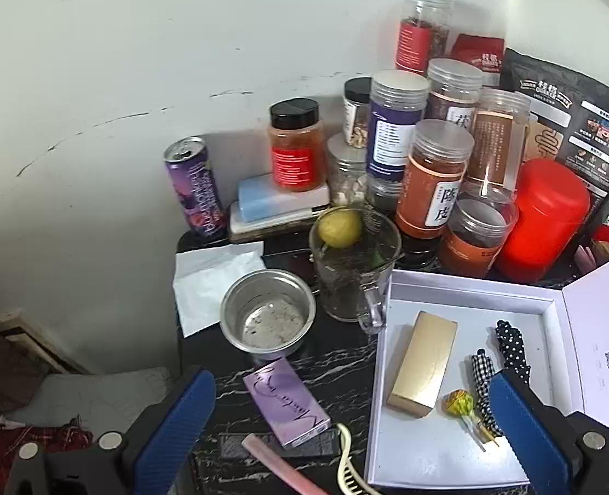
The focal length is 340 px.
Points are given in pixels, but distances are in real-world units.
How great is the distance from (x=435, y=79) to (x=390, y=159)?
0.325 feet

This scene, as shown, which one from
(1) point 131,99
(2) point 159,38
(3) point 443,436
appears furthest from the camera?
(1) point 131,99

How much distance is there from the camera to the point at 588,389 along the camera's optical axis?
8.87 inches

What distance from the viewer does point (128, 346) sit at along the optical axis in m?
0.695

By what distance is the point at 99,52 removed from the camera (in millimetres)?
287

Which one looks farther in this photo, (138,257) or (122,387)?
(122,387)

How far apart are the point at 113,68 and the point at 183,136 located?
134 mm

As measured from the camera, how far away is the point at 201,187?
0.403 metres

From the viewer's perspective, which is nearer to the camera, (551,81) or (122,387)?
(551,81)

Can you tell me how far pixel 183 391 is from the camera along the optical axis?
0.093m

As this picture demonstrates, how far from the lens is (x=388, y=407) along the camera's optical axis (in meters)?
0.304

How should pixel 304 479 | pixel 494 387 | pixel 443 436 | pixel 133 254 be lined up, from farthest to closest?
pixel 133 254, pixel 443 436, pixel 304 479, pixel 494 387

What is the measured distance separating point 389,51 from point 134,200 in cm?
39.8

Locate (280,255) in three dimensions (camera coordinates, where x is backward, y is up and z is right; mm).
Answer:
(-444, -10, -32)

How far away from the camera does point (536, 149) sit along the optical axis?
365mm

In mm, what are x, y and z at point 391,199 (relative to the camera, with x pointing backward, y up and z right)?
(-374, 56, 99)

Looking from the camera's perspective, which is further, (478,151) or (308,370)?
(308,370)

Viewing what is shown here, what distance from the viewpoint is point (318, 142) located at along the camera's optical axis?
0.388m

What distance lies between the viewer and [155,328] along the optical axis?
670 mm

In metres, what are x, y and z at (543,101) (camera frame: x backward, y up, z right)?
(-0.333, 0.204, 0.306)

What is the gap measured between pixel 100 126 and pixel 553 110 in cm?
58.2

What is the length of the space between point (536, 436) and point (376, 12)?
42.5 cm

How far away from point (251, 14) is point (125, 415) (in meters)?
0.723
